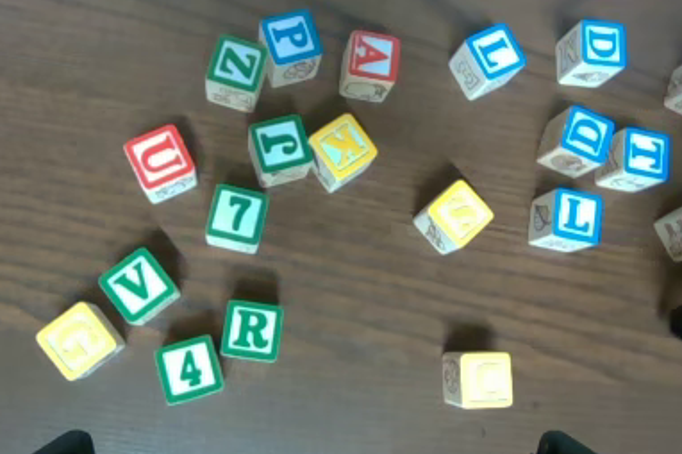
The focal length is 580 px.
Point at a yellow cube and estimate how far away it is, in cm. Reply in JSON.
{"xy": [477, 372], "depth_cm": 32.4}
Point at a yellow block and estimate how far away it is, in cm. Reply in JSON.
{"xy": [457, 211], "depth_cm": 33.6}
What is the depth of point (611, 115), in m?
0.393
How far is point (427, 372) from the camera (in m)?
0.351
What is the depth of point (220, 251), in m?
0.345
